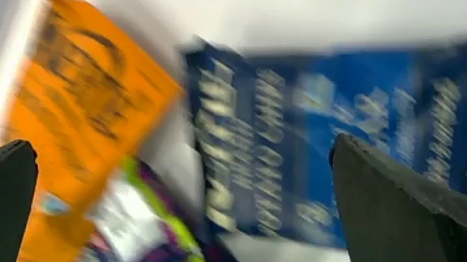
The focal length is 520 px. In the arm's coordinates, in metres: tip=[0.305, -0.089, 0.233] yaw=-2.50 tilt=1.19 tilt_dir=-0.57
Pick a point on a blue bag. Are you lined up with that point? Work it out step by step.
Blue bag: pixel (269, 114)
Spot straight below the gripper: (427, 162)
Gap right in the picture ≈ -0.077 m
Gap up in the picture ≈ 0.031 m
Picture right, in the arm's axes = (cos(yaw), sin(yaw)) = (cos(-2.50), sin(-2.50)) = (-0.801, -0.598)
Picture up, in the arm's axes = (-sin(yaw), cos(yaw)) = (0.598, -0.801)
Move = gap right × picture right + gap up × picture up = -0.077 × (-0.801, -0.598) + 0.031 × (0.598, -0.801) = (0.080, 0.021) m
Target = tip + move = (0.305, -0.089) + (0.080, 0.021) = (0.385, -0.068) m
Distance to move = √(0.080² + 0.021²) = 0.083 m
Lined up (within 0.02 m)? 0.083 ≥ 0.02, so no
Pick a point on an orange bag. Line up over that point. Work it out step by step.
Orange bag: pixel (91, 94)
Spot straight below the gripper: (427, 162)
Gap right in the picture ≈ -0.246 m
Gap up in the picture ≈ 0.062 m
Picture right, in the arm's axes = (cos(yaw), sin(yaw)) = (cos(-2.50), sin(-2.50)) = (-0.801, -0.598)
Picture up, in the arm's axes = (-sin(yaw), cos(yaw)) = (0.598, -0.801)
Move = gap right × picture right + gap up × picture up = -0.246 × (-0.801, -0.598) + 0.062 × (0.598, -0.801) = (0.234, 0.097) m
Target = tip + move = (0.305, -0.089) + (0.234, 0.097) = (0.539, 0.008) m
Distance to move = √(0.234² + 0.097²) = 0.253 m
Lined up before the move (within 0.02 m)? 0.253 ≥ 0.02, so no
